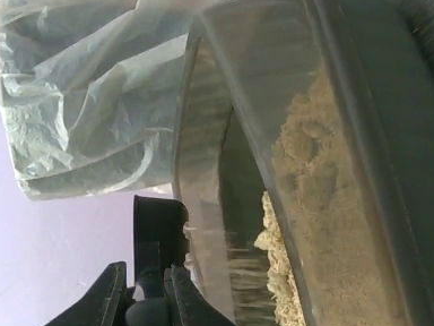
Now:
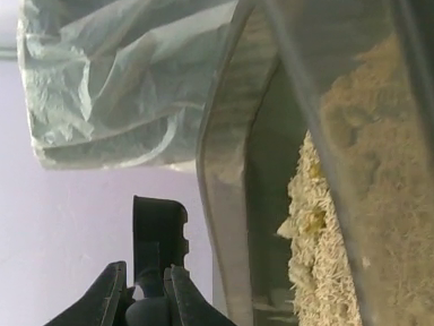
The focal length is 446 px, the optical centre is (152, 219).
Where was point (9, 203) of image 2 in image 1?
[4, 235]
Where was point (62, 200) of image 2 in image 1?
[56, 230]
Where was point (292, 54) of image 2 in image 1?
[231, 79]
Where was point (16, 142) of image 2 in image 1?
[8, 175]
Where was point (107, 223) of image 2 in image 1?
[102, 249]
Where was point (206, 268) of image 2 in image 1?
hidden
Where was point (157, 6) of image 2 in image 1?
[125, 39]
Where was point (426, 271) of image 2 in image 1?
[357, 267]
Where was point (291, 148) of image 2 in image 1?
hidden
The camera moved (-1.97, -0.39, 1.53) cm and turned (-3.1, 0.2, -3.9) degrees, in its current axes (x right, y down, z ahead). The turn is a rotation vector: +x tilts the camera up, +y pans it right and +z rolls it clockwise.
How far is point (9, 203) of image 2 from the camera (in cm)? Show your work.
Same point in image 1: (4, 235)
Lens distortion: small
Without the rotation = (4, 235) rotated by (3.1, -0.2, 3.9) degrees = (2, 201)
Shift in x = 2 - 9 = -7 px, too small to triangulate
Depth ≈ 92.9 cm
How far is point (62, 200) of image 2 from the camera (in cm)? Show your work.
Same point in image 1: (56, 230)
Lens distortion: small
Without the rotation = (56, 230) rotated by (3.1, -0.2, 3.9) degrees = (55, 199)
Shift in x = 55 - 62 = -7 px, too small to triangulate
Depth ≈ 93.6 cm
